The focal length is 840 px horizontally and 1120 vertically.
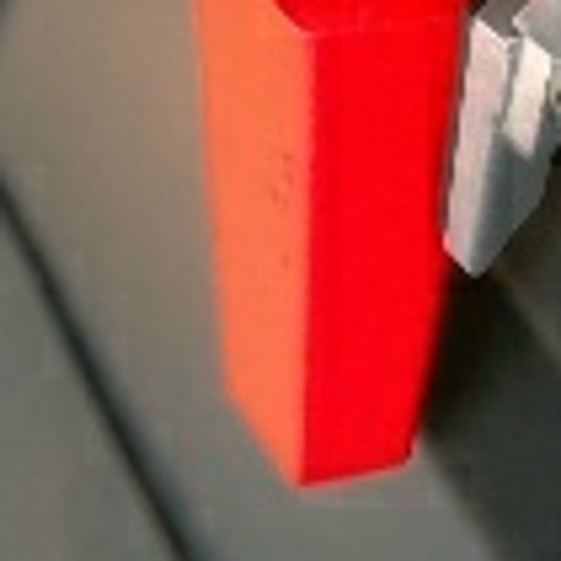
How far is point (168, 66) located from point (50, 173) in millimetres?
78

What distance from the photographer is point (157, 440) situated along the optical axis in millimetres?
331

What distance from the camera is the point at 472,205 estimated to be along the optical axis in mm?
125

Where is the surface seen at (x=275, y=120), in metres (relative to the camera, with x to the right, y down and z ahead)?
(-0.001, -0.018, 0.128)

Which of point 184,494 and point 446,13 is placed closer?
point 446,13

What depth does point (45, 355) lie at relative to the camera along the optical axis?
349mm

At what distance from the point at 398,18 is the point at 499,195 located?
27mm

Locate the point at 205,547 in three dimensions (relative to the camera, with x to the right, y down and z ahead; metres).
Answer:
(-0.028, 0.076, 0.319)

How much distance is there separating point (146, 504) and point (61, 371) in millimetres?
57

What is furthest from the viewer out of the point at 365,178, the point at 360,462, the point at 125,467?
the point at 125,467

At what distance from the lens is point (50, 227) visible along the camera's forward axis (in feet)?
1.186

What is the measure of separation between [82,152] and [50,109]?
24 mm

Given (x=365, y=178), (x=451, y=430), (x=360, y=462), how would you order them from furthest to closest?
(x=451, y=430) > (x=360, y=462) > (x=365, y=178)

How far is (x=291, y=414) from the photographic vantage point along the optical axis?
0.568ft

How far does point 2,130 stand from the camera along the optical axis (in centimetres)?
37.9

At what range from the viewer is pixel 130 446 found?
1.115 ft

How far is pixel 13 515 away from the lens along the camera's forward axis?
0.327m

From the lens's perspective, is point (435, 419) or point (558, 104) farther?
point (435, 419)

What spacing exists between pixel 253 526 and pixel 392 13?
0.699ft

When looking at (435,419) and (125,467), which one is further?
(125,467)

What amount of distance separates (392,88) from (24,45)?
0.923 feet

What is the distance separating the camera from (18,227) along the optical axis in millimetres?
374

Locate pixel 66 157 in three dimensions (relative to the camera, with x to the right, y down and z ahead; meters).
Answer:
(-0.089, -0.039, 0.352)
